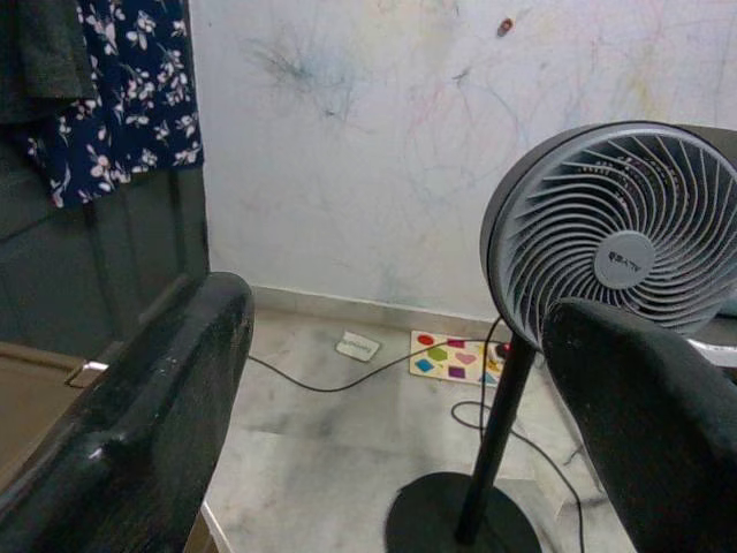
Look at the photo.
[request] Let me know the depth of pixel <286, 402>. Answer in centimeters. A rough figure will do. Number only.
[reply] 107
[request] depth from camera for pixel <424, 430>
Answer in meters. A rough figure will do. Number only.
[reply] 1.05
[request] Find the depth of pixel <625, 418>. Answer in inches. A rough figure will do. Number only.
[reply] 3
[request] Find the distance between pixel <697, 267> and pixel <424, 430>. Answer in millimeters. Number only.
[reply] 707
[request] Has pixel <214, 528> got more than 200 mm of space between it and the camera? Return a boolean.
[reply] True
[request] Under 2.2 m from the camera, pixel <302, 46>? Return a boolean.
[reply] True
